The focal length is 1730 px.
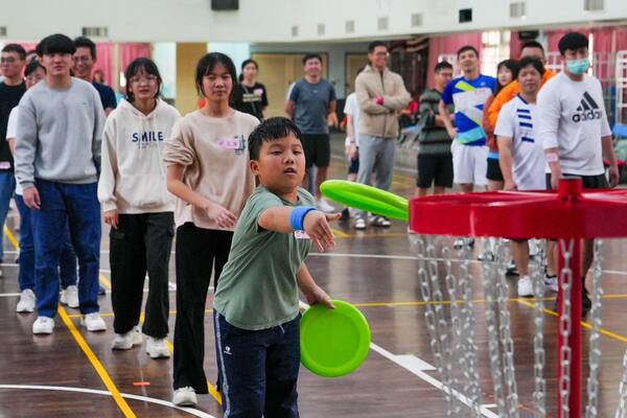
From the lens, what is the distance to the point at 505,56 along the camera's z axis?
111 feet

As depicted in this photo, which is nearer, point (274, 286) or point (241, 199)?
point (274, 286)

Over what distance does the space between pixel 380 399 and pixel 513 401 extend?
5.23m

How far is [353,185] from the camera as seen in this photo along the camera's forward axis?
496cm

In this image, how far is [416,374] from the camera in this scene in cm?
1048

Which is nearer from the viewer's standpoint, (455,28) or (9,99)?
(9,99)

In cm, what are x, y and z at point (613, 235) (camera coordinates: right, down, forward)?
(71, 6, 410)

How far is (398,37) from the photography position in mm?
37486

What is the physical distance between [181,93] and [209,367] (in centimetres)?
3910

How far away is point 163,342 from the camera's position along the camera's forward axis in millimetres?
11062

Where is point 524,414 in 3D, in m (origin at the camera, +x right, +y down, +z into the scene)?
(1.14, 1.11, 9.37)

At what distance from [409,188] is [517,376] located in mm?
18266

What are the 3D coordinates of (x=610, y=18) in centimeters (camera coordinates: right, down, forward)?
(436, -279, 2529)

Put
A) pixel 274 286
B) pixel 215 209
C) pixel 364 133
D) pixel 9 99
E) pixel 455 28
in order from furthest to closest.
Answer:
1. pixel 455 28
2. pixel 364 133
3. pixel 9 99
4. pixel 215 209
5. pixel 274 286

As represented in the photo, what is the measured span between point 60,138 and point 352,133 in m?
10.8

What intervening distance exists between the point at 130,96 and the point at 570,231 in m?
7.06

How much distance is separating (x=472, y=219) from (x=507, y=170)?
32.6 ft

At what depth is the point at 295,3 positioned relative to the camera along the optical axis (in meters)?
44.3

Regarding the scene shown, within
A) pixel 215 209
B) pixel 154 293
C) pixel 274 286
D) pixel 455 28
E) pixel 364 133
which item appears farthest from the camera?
pixel 455 28

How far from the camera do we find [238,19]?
4438cm

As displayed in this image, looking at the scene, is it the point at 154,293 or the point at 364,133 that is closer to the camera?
the point at 154,293

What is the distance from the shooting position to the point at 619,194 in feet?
14.9

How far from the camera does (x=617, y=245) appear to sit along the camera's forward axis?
19.1 metres
